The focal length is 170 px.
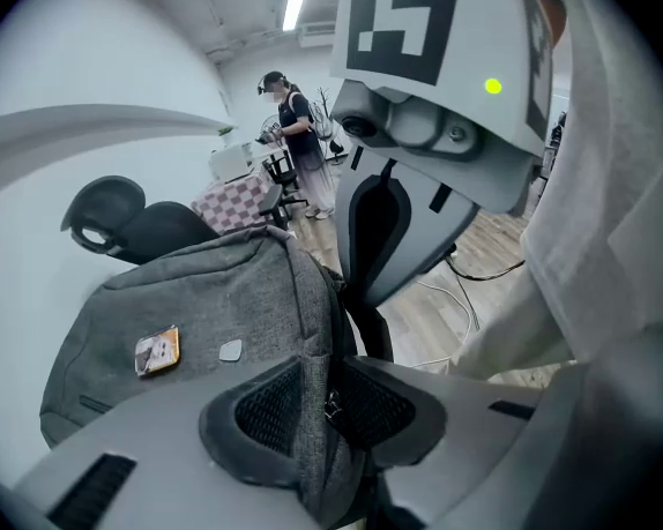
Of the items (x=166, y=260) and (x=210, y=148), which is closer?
(x=166, y=260)

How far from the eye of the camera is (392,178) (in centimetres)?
8.9

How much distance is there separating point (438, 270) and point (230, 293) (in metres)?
1.307

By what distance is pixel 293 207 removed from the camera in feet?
7.697

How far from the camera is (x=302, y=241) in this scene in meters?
1.658

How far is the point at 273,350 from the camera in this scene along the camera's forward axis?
122 mm

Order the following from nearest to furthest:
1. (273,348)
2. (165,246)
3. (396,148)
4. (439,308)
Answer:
(396,148) → (273,348) → (165,246) → (439,308)

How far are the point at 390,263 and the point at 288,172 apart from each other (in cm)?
250.7

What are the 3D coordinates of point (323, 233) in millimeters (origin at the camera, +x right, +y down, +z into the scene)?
(-72, -307, 1696)

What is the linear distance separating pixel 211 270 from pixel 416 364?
36.76 inches

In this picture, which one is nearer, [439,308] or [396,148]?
[396,148]

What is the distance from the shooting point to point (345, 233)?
0.128 metres

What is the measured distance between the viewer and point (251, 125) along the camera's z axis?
10.393 ft

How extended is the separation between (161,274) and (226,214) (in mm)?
1317

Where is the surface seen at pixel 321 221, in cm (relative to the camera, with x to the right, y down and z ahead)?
(-10.6, -48.7, 189.5)

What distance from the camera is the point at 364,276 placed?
12.5 cm

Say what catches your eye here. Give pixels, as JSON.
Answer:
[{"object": "person", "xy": [297, 127]}]

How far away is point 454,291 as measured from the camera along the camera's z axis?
1.000 meters
